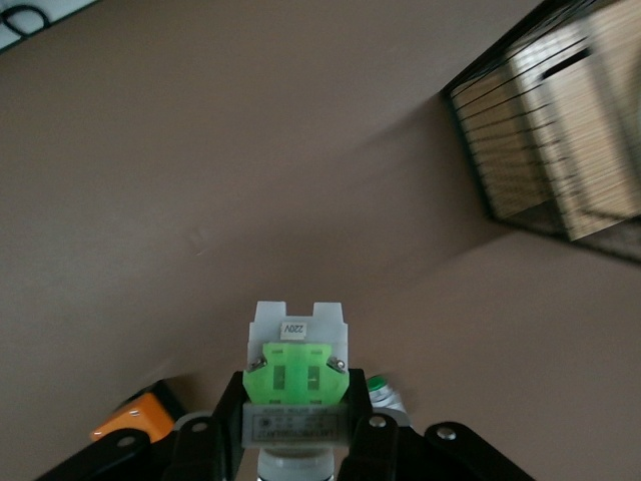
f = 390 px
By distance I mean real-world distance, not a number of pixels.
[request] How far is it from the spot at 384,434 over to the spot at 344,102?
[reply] 15.3 inches
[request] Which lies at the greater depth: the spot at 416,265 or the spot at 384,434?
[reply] the spot at 416,265
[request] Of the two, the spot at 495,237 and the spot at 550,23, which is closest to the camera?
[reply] the spot at 550,23
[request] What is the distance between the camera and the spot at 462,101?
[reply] 16.7 inches
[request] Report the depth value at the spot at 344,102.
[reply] 17.1 inches
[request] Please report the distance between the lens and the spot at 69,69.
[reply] 17.3 inches
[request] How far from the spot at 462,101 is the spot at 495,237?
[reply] 6.3 inches
